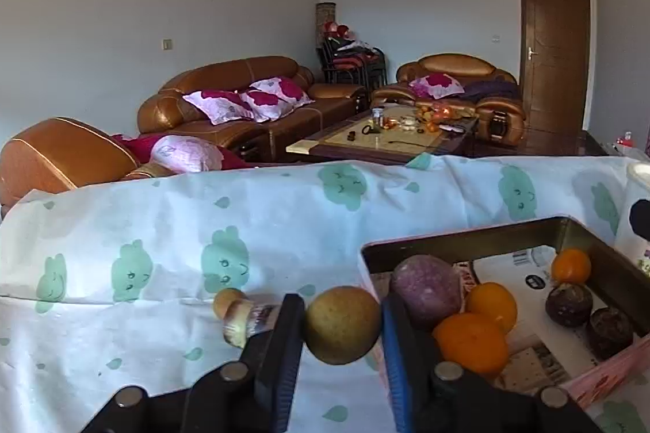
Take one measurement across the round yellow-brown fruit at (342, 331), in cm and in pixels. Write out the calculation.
Physical size ≈ 2.5 cm
Opposite edges: (342, 286), (342, 364)
Size in pixels = 364 - 286 = 78 px
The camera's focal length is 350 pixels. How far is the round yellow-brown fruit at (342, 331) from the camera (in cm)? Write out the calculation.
Distance from the camera = focal length · physical size / size in pixels = 350 · 2.5 / 78 = 11.2 cm
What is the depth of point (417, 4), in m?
3.675
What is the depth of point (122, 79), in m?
2.053
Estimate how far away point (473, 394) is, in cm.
6.5
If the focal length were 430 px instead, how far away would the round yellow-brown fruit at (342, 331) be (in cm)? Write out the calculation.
Distance from the camera = focal length · physical size / size in pixels = 430 · 2.5 / 78 = 13.8 cm
